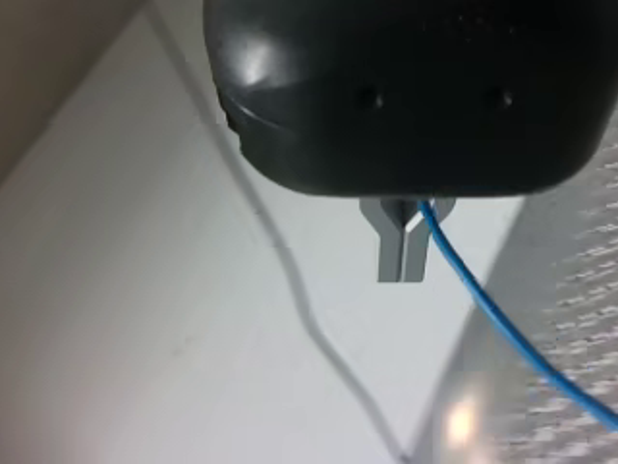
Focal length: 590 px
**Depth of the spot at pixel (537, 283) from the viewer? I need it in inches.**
Estimated at 15.4 in.

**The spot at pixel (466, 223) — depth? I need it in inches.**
17.8 in.

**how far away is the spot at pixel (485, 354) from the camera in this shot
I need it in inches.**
Maybe 15.0 in.

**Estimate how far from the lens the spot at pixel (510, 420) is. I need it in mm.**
About 352 mm from the camera.

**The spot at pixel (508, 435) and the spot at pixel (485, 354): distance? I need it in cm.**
approx 5.5 cm

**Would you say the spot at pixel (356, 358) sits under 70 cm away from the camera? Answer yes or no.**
Yes.

